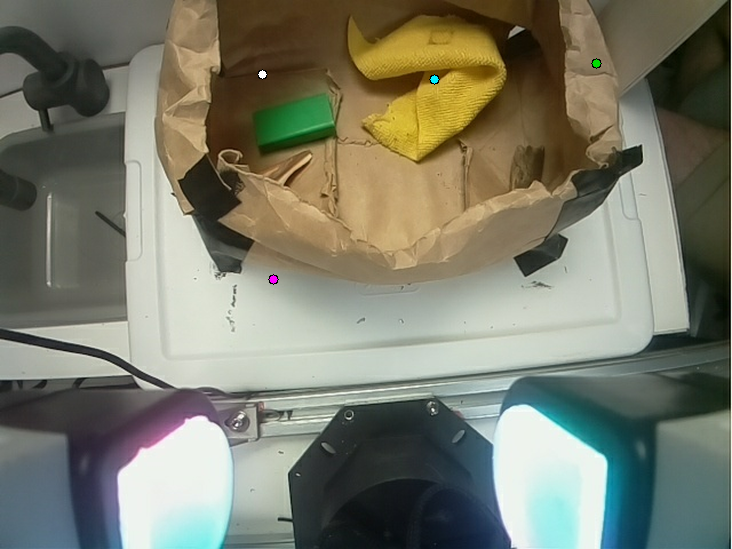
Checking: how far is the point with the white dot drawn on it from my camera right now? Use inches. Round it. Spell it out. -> twelve inches
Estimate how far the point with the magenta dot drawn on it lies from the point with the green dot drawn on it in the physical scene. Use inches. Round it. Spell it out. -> ten inches
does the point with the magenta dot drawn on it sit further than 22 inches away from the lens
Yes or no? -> no
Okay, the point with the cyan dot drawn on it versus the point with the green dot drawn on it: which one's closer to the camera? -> the point with the green dot drawn on it
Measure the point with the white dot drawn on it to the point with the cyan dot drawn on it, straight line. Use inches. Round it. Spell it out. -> five inches
